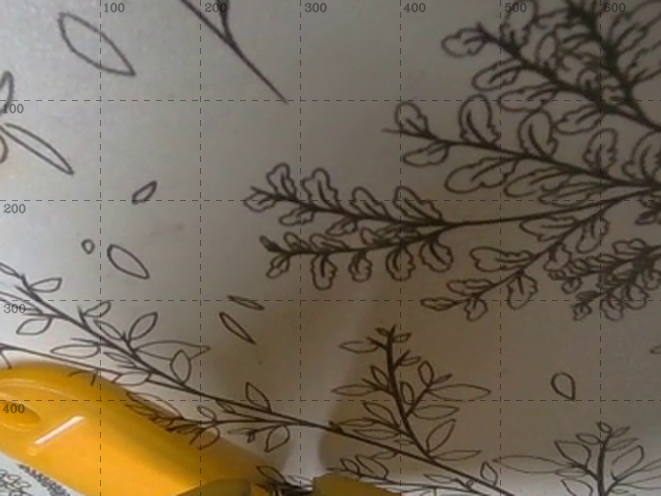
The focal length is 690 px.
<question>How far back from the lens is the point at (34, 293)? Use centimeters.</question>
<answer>Around 7.1 cm.</answer>
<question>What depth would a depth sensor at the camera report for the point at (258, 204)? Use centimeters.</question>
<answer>Estimated at 6.1 cm.</answer>
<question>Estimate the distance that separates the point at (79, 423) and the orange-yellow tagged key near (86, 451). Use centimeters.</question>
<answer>approx 0.6 cm</answer>
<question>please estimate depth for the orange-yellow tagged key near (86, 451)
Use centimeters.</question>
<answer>Roughly 8.8 cm from the viewpoint.</answer>
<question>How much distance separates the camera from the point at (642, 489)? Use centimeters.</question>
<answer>I'd estimate 9.6 cm.</answer>
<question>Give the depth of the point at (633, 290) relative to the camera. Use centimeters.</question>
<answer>Maybe 6.8 cm.</answer>
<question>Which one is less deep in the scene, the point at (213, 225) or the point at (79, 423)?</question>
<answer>Looks like the point at (213, 225).</answer>
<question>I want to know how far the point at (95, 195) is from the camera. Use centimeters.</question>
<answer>6.1 cm or so.</answer>
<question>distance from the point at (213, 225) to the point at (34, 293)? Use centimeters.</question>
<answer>About 2.3 cm.</answer>
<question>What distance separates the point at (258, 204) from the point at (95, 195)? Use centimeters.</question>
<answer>It's about 1.5 cm.</answer>
